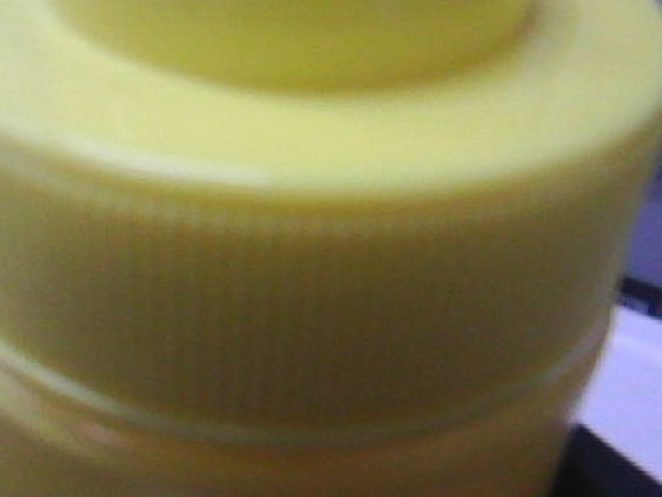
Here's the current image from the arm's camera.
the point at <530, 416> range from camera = 68 mm
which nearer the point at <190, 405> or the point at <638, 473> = The point at <190, 405>
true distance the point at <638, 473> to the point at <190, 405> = 46 mm
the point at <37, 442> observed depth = 63 mm
